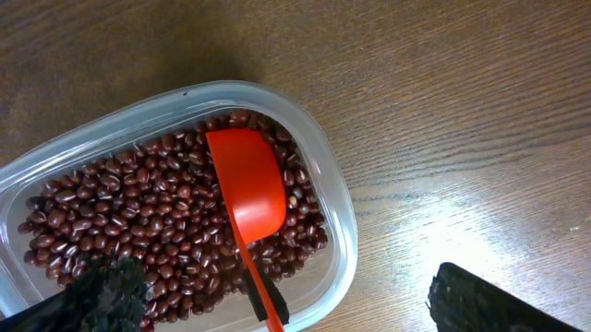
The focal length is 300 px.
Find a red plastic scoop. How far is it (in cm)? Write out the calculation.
Pixel: (247, 169)
Endpoints: (235, 234), (283, 221)
Size in pixels = sqrt((283 - 235)^2 + (234 - 221)^2) = 50 px
Real size ≈ 2.5 cm
Depth = focal length * real size / size in pixels = 300 * 2.5 / 50 = 15.0 cm
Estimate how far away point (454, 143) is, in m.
0.193
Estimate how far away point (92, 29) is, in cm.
17.6
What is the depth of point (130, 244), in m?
0.153
